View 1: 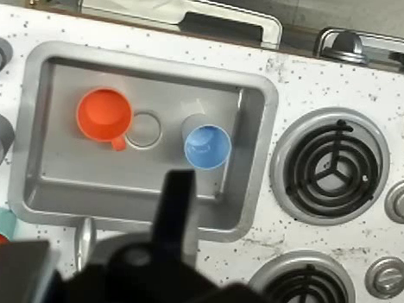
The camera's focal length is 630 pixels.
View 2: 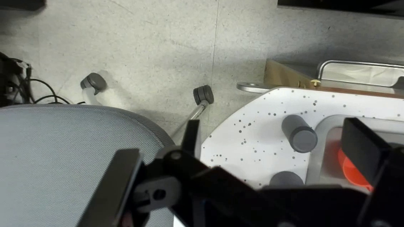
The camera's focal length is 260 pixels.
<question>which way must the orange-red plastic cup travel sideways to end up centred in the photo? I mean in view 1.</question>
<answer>right</answer>
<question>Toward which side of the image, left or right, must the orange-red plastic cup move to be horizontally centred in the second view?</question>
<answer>left</answer>
